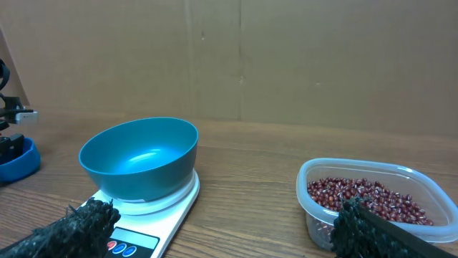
Would shoving the white scale near column 147, row 226 leftward bring it closer to the middle of the picture?
A: no
B: yes
-> A
To move the bowl near column 137, row 158 away from the middle of the image, do I slide it left or right?
A: left
B: right
-> A
Counting pixel columns from the left edge, does the bowl near column 137, row 158 come after the middle column?
A: yes
B: no
-> B
